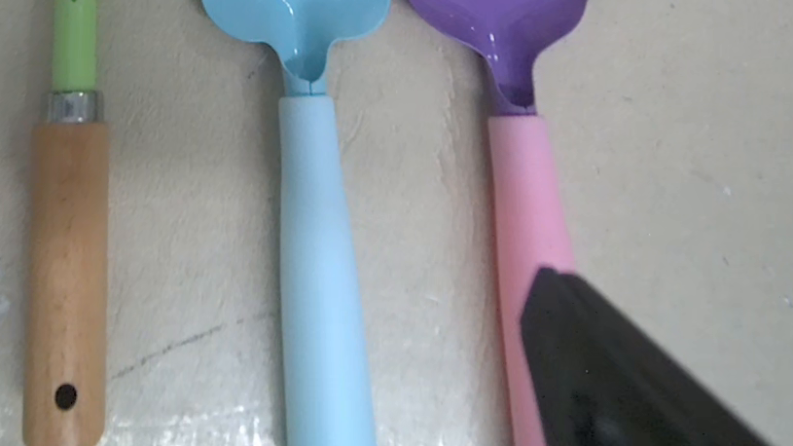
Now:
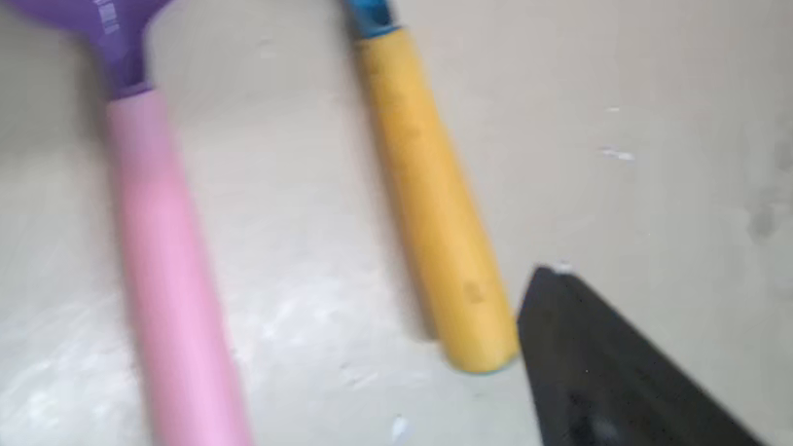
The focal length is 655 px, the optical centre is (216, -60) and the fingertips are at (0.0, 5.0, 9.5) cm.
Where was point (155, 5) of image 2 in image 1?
[538, 39]
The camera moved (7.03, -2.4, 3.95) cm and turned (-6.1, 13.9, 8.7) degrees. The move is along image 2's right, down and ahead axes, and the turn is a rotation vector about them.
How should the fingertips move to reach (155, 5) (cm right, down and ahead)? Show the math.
Same point in image 1: (538, 39)
Lens distortion: small
Without the rotation = (538, 39) rotated by (6.1, -13.9, -8.7) degrees = (362, -71)
Shift in x = 362 - 155 = 207 px
Pixels from centre = 362 - 216 = 146 px
Depth = (focal length * move right - pixels from centre * move ahead) / shift = (655 * 7.03 - 146 * 3.95) / 207 = (4604.65 - 576.7) / 207 = 4027.95 / 207 = 19.5 cm
Right of the camera = (x - centre x) * depth / focal length = (155 - 216) * 19.5 / 655 = -1.8 cm
Down from the camera = (y - centre y) * depth / focal length = (5 - (-60)) * 19.5 / 655 = 1.9 cm
Offset = (right, down, depth) - fingertips = (-1.8, 1.9, 19.5) - (0.0, 5.0, 9.5) = (-1.8, -3.1, 10.0) cm
If I closed now, would that point be between the fingertips? no
